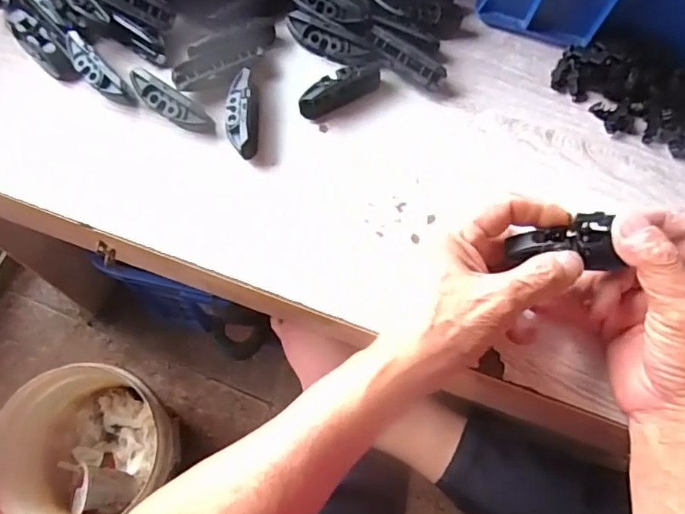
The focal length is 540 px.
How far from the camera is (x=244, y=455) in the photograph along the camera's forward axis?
0.982ft

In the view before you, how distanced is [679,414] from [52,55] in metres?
0.480

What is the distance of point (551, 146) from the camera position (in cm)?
43.4

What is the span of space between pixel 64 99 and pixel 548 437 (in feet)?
1.773

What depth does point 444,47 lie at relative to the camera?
45.2 cm

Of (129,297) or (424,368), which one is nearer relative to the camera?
(424,368)

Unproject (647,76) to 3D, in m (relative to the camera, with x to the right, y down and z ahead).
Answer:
(0.228, -0.134, 0.427)

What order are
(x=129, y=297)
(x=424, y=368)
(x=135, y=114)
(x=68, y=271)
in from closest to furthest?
(x=424, y=368) < (x=135, y=114) < (x=68, y=271) < (x=129, y=297)

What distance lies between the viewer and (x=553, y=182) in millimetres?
420

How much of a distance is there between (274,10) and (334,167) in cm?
14.0

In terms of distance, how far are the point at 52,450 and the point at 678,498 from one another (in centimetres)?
91.6

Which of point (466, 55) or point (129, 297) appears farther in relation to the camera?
point (129, 297)

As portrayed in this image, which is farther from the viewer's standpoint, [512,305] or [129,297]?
[129,297]

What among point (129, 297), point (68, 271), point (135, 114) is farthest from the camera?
point (129, 297)

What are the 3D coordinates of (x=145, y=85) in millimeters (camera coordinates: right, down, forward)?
(-148, -127, 406)

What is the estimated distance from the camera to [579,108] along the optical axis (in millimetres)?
449

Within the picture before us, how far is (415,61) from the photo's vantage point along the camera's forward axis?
0.434 meters

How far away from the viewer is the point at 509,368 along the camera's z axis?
0.369 meters

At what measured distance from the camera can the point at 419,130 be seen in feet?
1.405

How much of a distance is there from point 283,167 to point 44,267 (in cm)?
60.9

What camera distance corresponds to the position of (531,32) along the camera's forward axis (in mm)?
465

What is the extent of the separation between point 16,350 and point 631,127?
1151 mm

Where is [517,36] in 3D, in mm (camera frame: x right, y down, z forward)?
(143, -180, 468)
